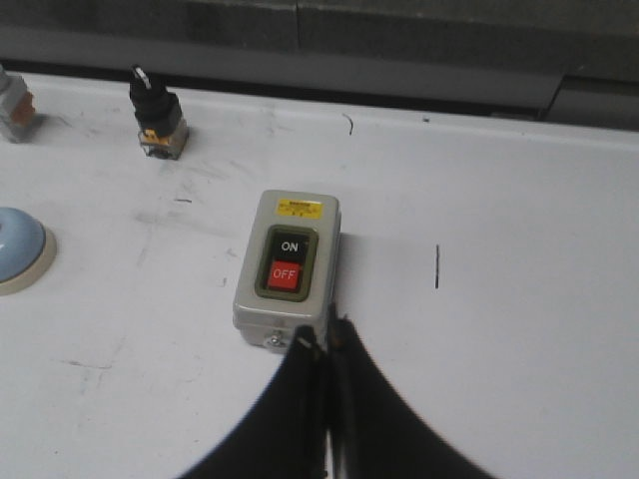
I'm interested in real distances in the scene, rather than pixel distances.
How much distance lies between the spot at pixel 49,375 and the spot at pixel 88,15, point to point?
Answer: Somewhere around 293 millimeters.
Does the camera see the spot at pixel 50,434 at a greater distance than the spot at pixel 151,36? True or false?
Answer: false
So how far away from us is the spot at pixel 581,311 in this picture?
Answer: The camera is 339 millimeters from the spot at pixel 581,311.
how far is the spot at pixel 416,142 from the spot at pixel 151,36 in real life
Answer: I get 248 millimeters.
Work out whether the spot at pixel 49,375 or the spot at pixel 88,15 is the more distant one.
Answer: The spot at pixel 88,15 is the farther one.
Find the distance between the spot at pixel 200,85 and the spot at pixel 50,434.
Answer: Just about 324 millimeters.
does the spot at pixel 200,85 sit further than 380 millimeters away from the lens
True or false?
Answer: true
